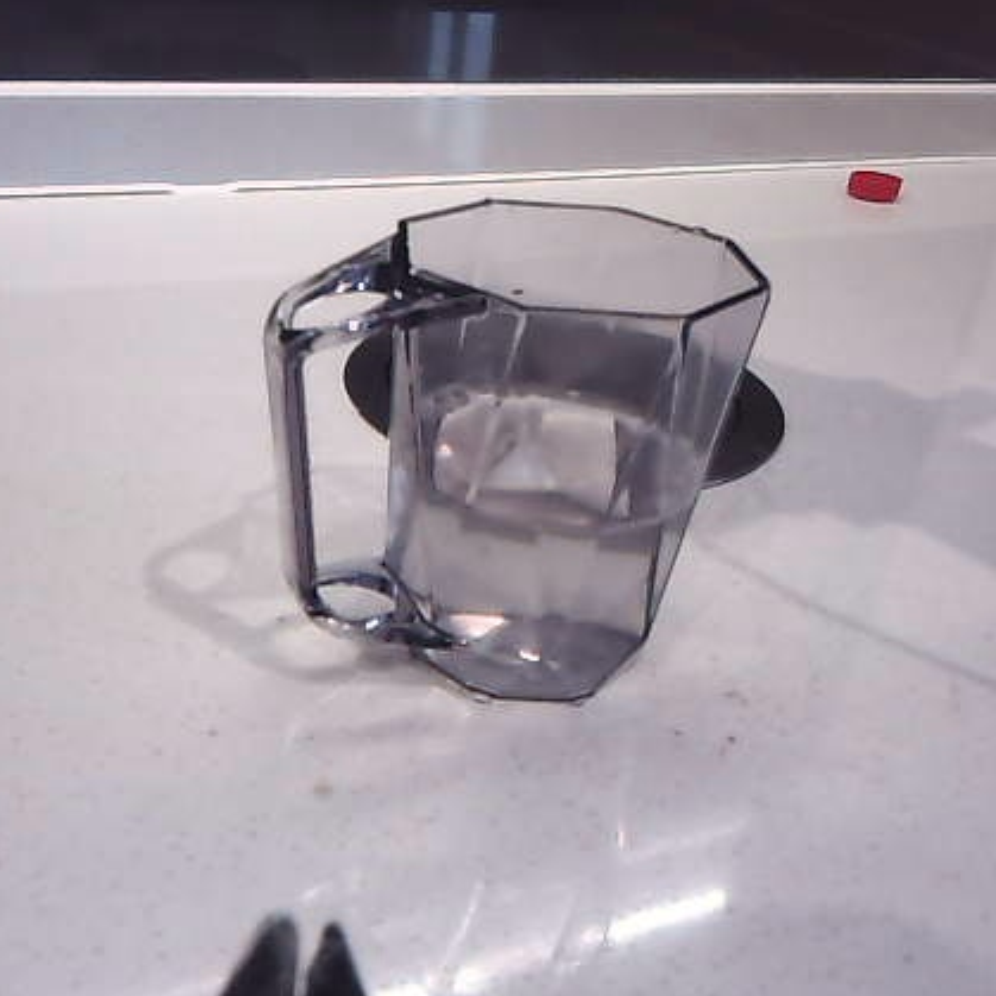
Input: Along the gripper's pointing direction, how far is the fingertip plane from the mug located at (566, 443)? Measure in mm. Roughly is fine.
Output: Still 137 millimetres.
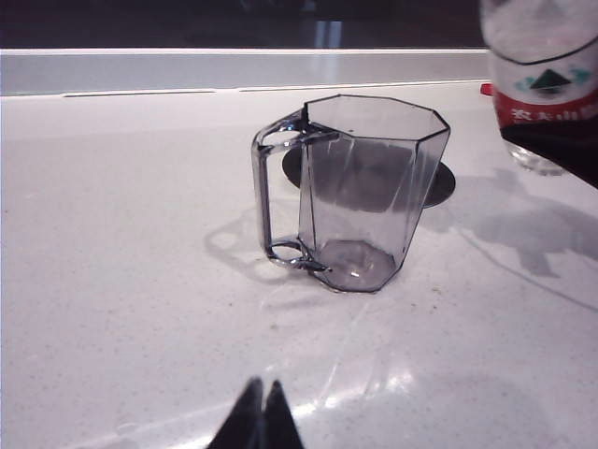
Input: Along the gripper's pointing direction, how far is the fingertip plane from the mug located at (368, 186)? Measure in mm. Roughly is fine.
Output: Still 136 millimetres.
